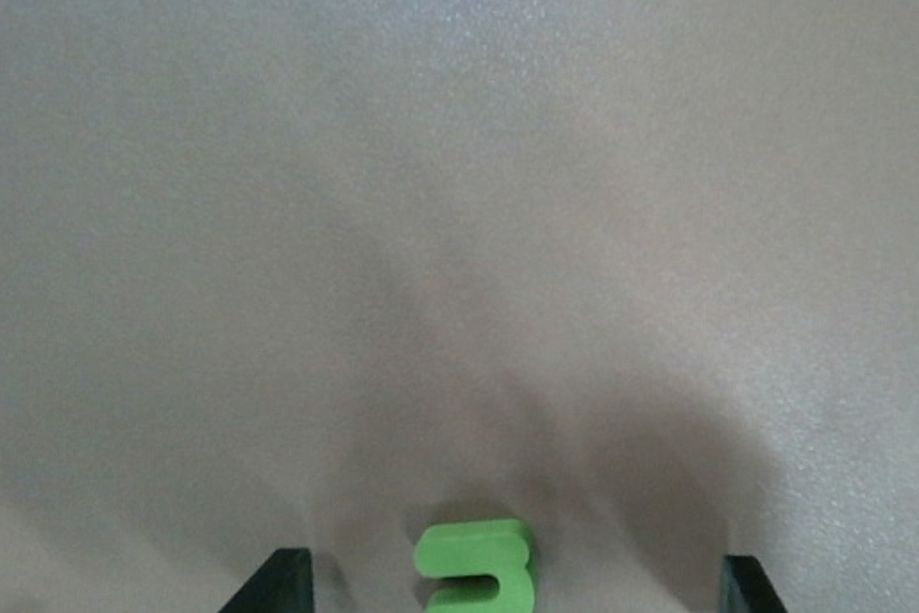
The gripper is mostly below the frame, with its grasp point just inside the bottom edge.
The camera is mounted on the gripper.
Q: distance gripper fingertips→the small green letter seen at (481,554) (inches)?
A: Distance is 1.1 inches.
